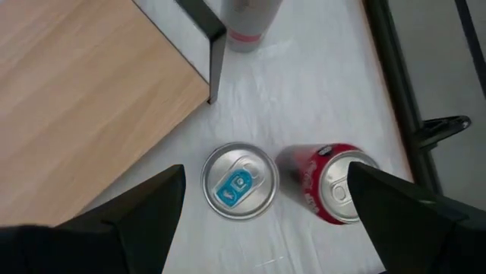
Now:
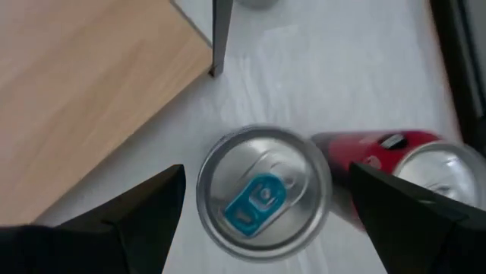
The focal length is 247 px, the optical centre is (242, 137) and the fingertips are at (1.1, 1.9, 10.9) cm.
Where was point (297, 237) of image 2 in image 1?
[260, 208]
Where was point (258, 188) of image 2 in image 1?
[236, 178]
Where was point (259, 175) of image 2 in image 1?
[236, 170]
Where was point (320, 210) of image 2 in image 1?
[273, 191]
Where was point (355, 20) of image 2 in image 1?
[317, 58]
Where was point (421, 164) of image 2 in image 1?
[339, 166]
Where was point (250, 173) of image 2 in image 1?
[231, 169]
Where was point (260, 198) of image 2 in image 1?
[237, 184]
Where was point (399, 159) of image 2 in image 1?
[326, 163]
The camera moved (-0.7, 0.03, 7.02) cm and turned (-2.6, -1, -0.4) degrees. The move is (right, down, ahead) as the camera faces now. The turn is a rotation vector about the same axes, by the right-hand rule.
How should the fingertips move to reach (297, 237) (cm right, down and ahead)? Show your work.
Match in image 1: (260, 208)
Lens distortion: small
Without the rotation = (260, 208) rotated by (2.6, 1, 0.4) degrees = (264, 196)
Disparity in y = 196 - 237 = -41 px
Pixels from centre = 196 - 137 = 59 px
Depth = (focal length * move down - pixels from centre * move ahead) / disparity = (247 * 0.03 - 59 * 7.02) / (-41) = (7.41 - 414.18) / (-41) = -406.77 / (-41) = 9.9 cm
Right of the camera = (x - centre x) * depth / focal length = (297 - 242) * 9.9 / 247 = 2.2 cm
Down from the camera = (y - centre y) * depth / focal length = (237 - 137) * 9.9 / 247 = 4.0 cm
From the fingertips = (right, down, depth) - fingertips = (2.2, 4.0, 9.9) - (1.1, 1.9, 10.9) = (1.1, 2.1, -1.0) cm
Between the fingers? maybe
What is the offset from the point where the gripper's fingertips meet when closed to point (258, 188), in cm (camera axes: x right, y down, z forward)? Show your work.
Match in image 1: (236, 178)
Lens distortion: small
Without the rotation = (236, 178) rotated by (2.6, 1, 0.4) degrees = (240, 167)
Disparity in y = 167 - 188 = -21 px
Pixels from centre = 167 - 137 = 30 px
Depth = (focal length * move down - pixels from centre * move ahead) / disparity = (247 * 0.03 - 30 * 7.02) / (-21) = (7.41 - 210.6) / (-21) = -203.19 / (-21) = 9.7 cm
Right of the camera = (x - centre x) * depth / focal length = (258 - 242) * 9.7 / 247 = 0.6 cm
Down from the camera = (y - centre y) * depth / focal length = (188 - 137) * 9.7 / 247 = 2.0 cm
From the fingertips = (right, down, depth) - fingertips = (0.6, 2.0, 9.7) - (1.1, 1.9, 10.9) = (-0.5, 0.1, -1.2) cm
Between the fingers? yes
